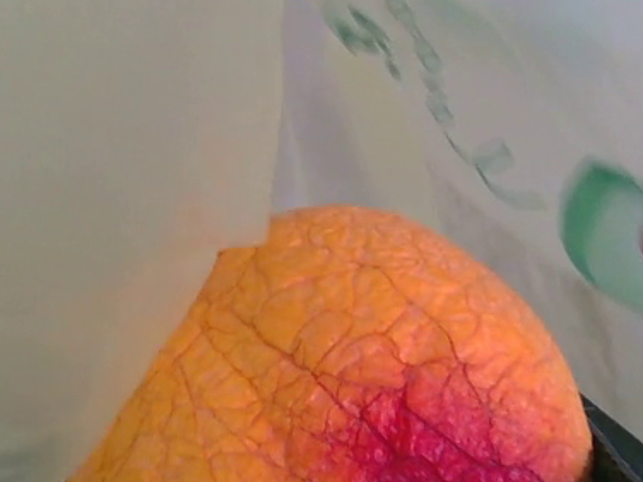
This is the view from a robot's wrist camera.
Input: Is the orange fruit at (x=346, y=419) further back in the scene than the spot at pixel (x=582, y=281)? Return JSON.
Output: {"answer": false}
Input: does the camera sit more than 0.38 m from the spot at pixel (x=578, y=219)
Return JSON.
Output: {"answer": false}
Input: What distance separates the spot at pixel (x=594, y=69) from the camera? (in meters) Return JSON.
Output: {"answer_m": 0.176}
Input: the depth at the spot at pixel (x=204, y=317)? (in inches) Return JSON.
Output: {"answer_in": 2.8}
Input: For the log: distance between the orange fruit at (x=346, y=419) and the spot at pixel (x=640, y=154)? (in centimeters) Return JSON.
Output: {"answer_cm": 14.7}
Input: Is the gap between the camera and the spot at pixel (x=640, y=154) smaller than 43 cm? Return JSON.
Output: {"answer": true}
